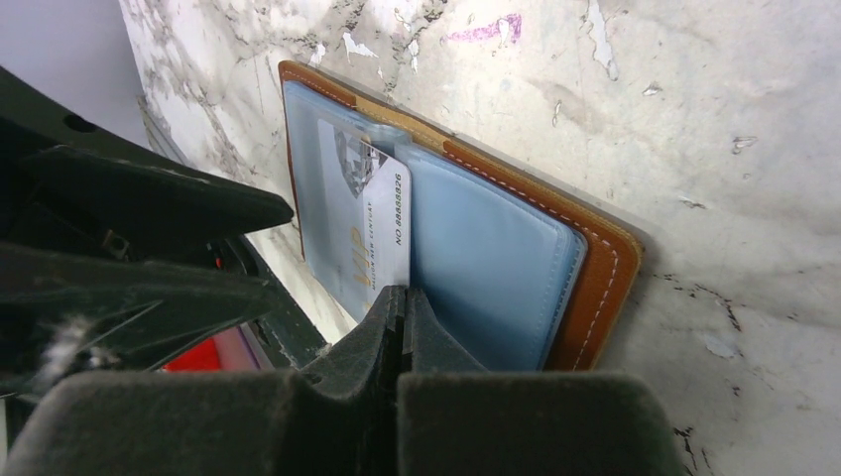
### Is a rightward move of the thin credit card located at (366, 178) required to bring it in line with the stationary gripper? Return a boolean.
true

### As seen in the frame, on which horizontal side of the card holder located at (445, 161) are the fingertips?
left

